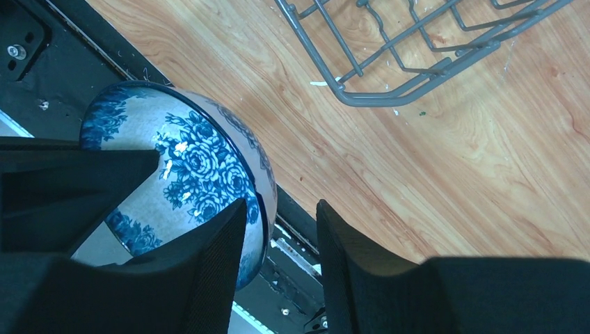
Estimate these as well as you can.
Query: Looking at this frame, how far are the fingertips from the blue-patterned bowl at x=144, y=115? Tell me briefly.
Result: Estimated at 8.9 cm.
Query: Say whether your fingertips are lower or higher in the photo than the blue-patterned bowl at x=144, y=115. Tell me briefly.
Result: The fingertips are lower in the photo.
